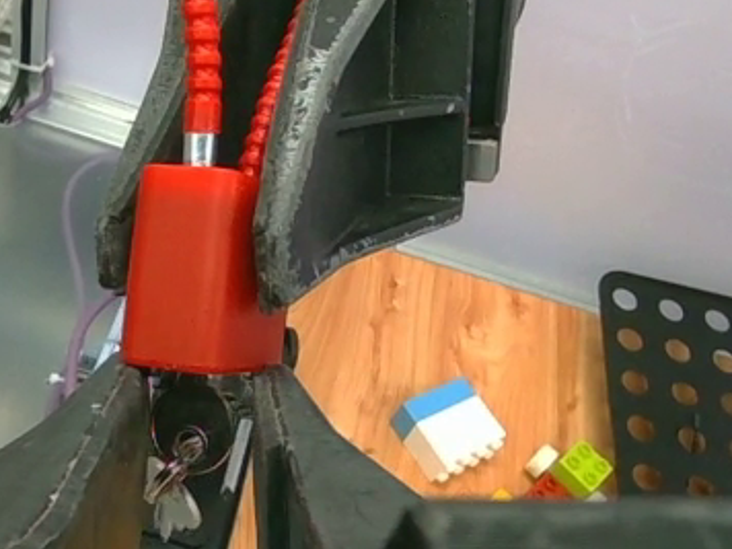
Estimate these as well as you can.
### Of the dark-headed key at [186, 416] and the blue-white brick at [449, 428], which sits deeper in the scene? Answer in a sentence.
The blue-white brick is further away.

### From where the camera stands, is the point at [525, 56] or the point at [358, 513] closer? Answer in a sentence.
The point at [358, 513] sits closer.

### Checking: how far is the point at [40, 510] from my camera right now (cm)? Answer in a sentence.
That's 7.9 cm.

### What distance separates the point at [484, 369] from the camera (cm)? Tell me briefly.
78.6 cm.

### Range to the point at [332, 142] (cm)? Tell me briefly.
Close to 14.6 cm.

